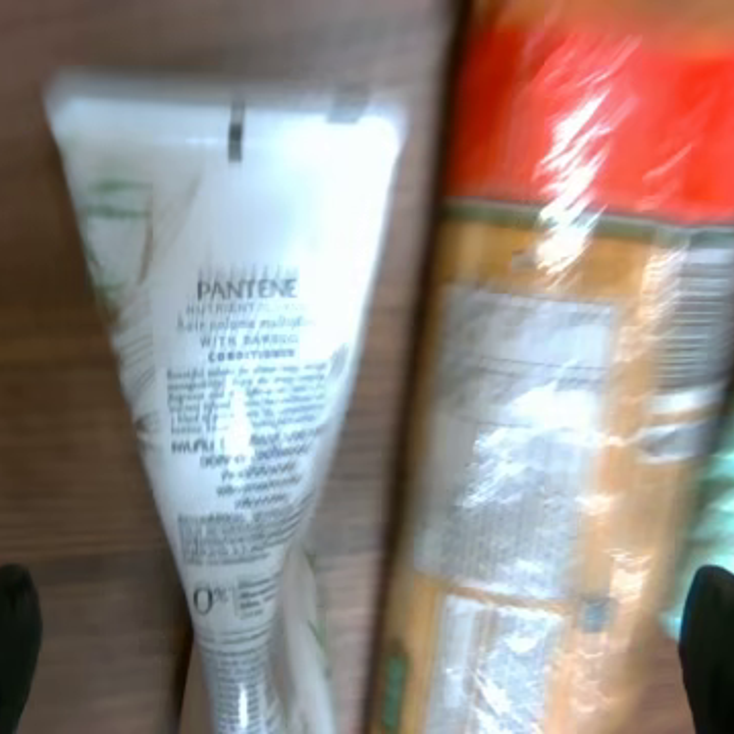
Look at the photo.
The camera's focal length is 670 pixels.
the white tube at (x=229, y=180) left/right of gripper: Left
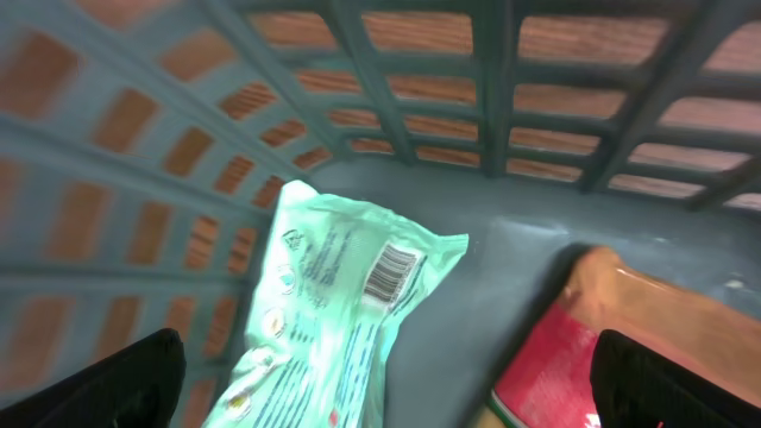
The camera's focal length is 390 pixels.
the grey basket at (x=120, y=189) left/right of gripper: Left
